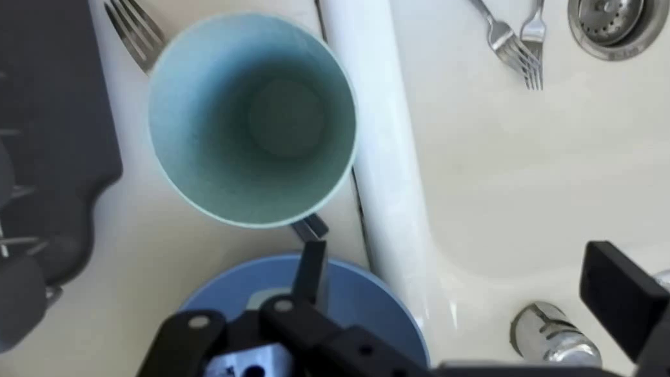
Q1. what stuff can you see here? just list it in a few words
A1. cup, forks, blue dish, sink, drain

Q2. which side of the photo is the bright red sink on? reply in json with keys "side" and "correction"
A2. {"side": "right", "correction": "the sink is white, not red"}

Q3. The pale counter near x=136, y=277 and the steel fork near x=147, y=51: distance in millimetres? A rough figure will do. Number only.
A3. 155

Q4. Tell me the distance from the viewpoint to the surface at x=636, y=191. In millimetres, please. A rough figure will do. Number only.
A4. 506

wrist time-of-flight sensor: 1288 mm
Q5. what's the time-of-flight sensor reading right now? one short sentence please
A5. the time-of-flight sensor reads 1288 mm.

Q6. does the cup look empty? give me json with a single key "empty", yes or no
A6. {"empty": "yes"}

